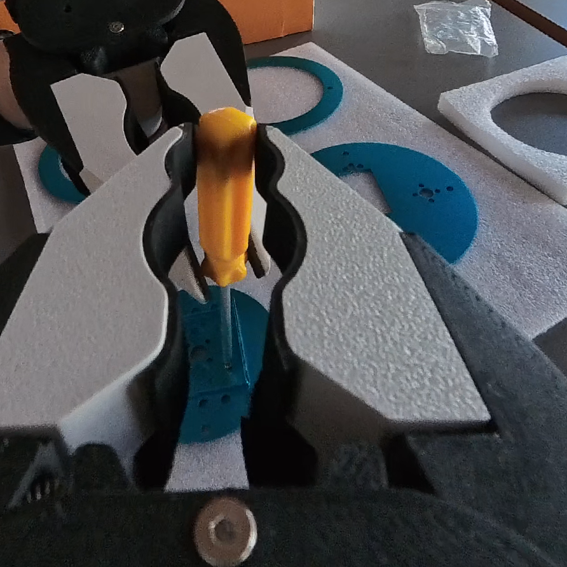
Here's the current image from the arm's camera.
the point at <116, 364> depth from viewpoint ... 7.3 centimeters
est. distance the point at <70, 91> to the point at <491, 331> ... 17.1 centimeters
deeper of the point at <410, 374> and the point at <260, 75> ... The point at <260, 75>
depth at the point at <491, 331> ... 8.2 centimeters
